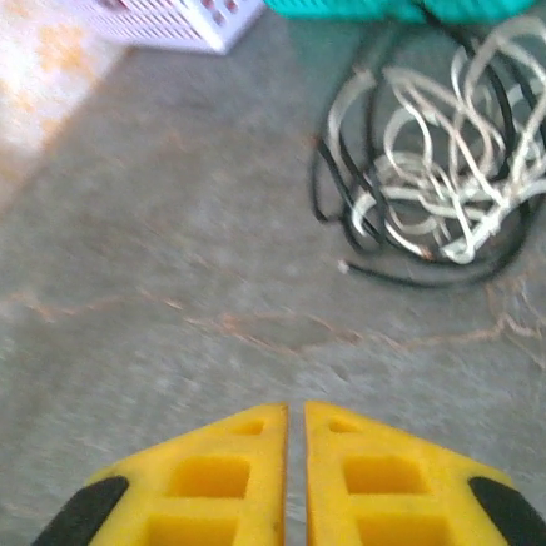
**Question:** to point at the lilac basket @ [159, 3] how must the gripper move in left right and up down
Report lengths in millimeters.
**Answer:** 102 millimeters left and 74 millimeters up.

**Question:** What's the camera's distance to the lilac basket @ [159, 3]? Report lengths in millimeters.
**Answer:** 364 millimeters.

